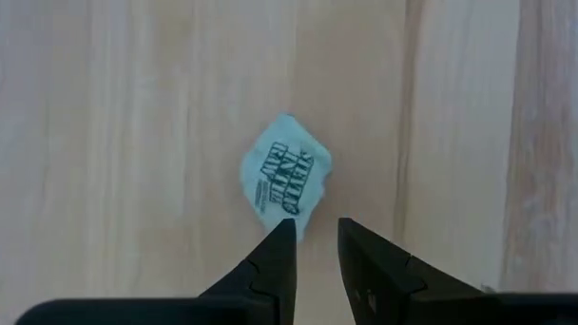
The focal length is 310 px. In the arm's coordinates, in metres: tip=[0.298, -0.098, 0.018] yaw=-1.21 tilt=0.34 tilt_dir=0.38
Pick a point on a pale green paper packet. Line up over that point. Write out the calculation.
Pale green paper packet: pixel (286, 164)
Where the gripper would land: (308, 213)
Error right in the image ≈ -0.010 m
Error up in the image ≈ 0.023 m
Image right, in the arm's axes = (cos(yaw), sin(yaw)) = (cos(-1.21), sin(-1.21)) = (0.353, -0.936)
Image up, in the arm's axes = (-sin(yaw), cos(yaw)) = (0.936, 0.353)
Move = error right × image right + error up × image up = -0.010 × (0.353, -0.936) + 0.023 × (0.936, 0.353) = (0.018, 0.017) m
Target = tip + move = (0.298, -0.098) + (0.018, 0.017) = (0.316, -0.081) m
Length of the move = √(0.018² + 0.017²) = 0.025 m
Already lined up (within 0.02 m)? 0.025 ≥ 0.02, so no
